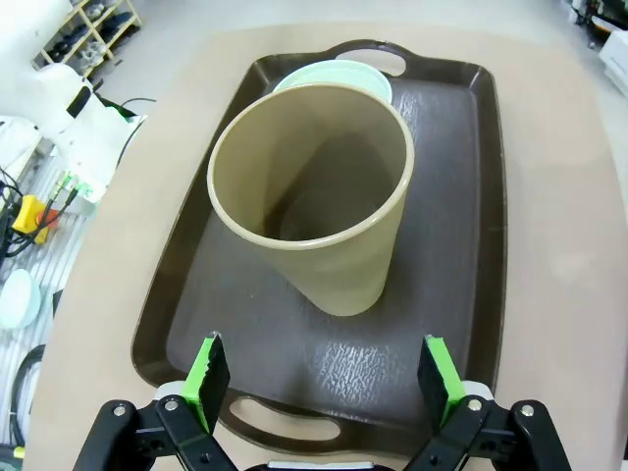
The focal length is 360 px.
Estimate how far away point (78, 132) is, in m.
0.47
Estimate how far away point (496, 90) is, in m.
0.32
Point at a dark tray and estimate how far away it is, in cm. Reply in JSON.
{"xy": [306, 362], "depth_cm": 26.4}
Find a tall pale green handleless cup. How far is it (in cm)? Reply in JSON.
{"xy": [310, 169], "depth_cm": 21.6}
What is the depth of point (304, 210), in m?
0.24
